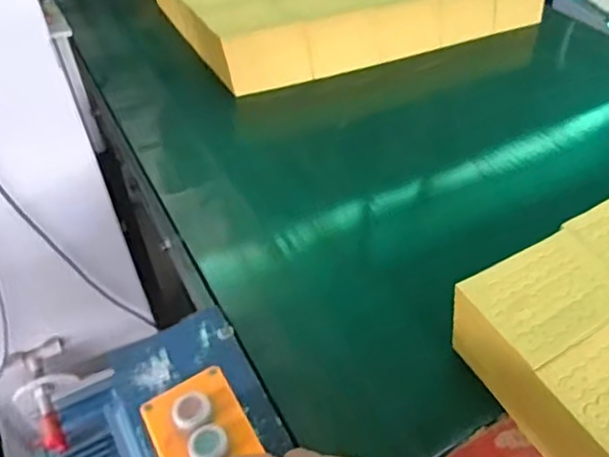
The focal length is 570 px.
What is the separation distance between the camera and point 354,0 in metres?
1.09

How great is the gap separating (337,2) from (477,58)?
0.43m

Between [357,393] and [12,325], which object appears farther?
[12,325]

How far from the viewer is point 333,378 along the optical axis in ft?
2.09

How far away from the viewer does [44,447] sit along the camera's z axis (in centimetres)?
104.5

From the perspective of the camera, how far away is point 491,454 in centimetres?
55.8

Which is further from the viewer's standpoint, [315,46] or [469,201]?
[315,46]

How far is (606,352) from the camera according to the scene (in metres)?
0.49

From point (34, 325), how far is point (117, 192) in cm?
28.2

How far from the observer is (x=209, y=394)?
0.53 metres

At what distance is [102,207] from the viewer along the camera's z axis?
3.328 ft

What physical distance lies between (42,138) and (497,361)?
71.0cm

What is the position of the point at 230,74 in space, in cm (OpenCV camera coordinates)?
(-12.3, -27.7, 105.2)

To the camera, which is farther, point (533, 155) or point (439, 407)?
point (533, 155)

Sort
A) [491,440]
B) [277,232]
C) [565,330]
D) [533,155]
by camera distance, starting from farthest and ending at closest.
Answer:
[533,155] → [277,232] → [491,440] → [565,330]

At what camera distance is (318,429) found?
0.62m

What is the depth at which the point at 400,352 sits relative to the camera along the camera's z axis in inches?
24.85

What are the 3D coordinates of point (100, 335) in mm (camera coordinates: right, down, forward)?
(-350, 188, 1134)

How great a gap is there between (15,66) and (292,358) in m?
0.54

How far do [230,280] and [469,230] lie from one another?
0.37m

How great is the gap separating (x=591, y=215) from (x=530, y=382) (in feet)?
0.77

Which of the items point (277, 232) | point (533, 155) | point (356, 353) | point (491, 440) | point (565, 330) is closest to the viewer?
point (565, 330)

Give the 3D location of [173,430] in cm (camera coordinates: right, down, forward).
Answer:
(-10.1, 16.6, 51.5)
